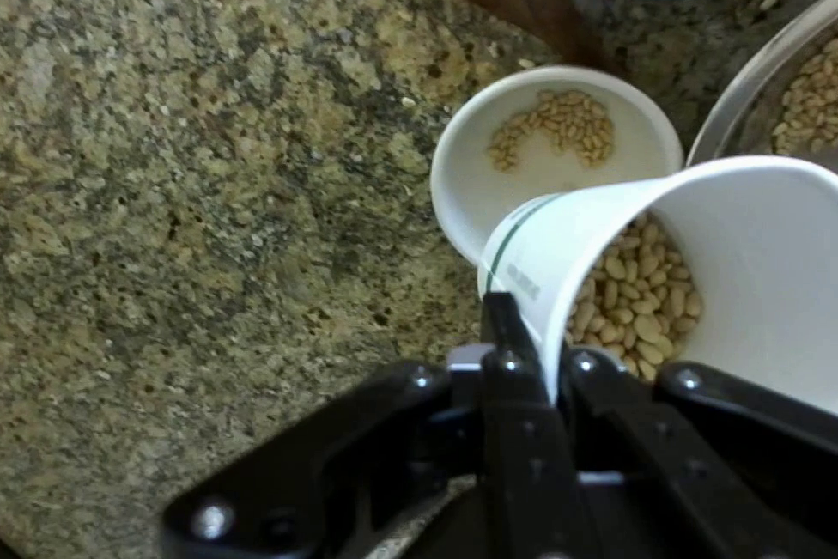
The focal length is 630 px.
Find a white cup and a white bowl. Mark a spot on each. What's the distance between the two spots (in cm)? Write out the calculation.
White cup: pixel (808, 329), depth ≈ 17.7 cm
White bowl: pixel (480, 193), depth ≈ 38.2 cm
Gap in the image plane ≈ 8.9 cm
Depth gap = 38.2 − 17.7 = 20.5 cm
Straight-line distance = √(gap in the image plane² + depth gap²) = √(8.9² + 20.5²) = 22.3 cm
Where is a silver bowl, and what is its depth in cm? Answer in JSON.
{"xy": [739, 136], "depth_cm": 30.7}
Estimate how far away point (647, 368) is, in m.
0.218
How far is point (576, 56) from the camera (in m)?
0.349
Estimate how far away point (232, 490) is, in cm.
9.1
